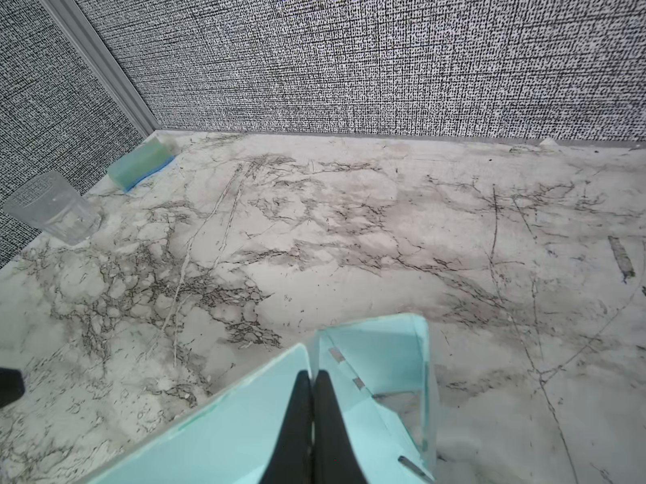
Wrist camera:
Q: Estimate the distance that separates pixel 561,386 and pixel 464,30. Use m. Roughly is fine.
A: roughly 0.36 m
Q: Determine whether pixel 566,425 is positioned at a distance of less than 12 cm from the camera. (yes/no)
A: no
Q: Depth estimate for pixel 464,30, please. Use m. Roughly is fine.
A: The camera is 0.32 m from pixel 464,30.
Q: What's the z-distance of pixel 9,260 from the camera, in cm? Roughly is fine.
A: 51 cm.
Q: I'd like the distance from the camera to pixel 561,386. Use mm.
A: Close to 204 mm.
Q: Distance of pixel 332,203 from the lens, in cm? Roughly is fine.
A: I'd estimate 36 cm.
